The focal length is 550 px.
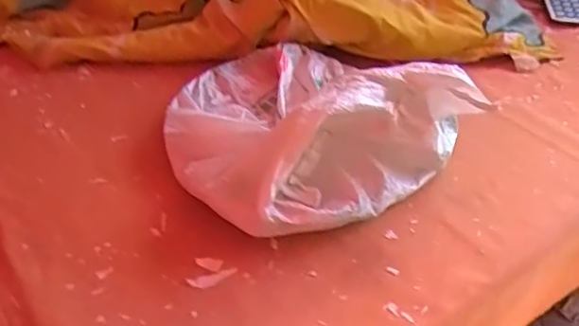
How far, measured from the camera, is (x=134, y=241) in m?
0.693

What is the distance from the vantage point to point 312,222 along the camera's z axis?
68.1cm

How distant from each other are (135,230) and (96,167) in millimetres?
151

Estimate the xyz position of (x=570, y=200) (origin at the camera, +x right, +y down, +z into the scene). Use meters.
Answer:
(0.388, 0.052, 0.764)

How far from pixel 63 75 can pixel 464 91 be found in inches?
26.87

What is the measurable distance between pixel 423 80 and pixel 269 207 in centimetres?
26.6

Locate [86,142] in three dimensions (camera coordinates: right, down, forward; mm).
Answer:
(-311, -31, 847)

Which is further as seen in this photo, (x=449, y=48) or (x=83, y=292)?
(x=449, y=48)

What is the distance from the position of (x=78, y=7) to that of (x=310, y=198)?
0.731 meters

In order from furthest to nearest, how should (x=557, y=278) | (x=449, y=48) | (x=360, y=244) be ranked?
(x=449, y=48) > (x=557, y=278) > (x=360, y=244)

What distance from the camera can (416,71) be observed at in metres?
0.736

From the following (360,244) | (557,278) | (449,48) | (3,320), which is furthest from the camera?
(449,48)

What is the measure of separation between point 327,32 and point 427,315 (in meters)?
0.553

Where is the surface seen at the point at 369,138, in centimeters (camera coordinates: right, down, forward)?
(10.4, -3.2, 72.1)

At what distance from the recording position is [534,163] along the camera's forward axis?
83.3 cm

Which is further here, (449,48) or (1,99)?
(449,48)

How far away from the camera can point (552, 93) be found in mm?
1000

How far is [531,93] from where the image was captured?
996mm

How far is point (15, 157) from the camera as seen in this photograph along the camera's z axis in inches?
31.47

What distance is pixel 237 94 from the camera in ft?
3.017

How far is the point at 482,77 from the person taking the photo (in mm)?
1030

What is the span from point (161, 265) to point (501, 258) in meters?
0.423

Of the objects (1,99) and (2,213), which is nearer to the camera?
(2,213)
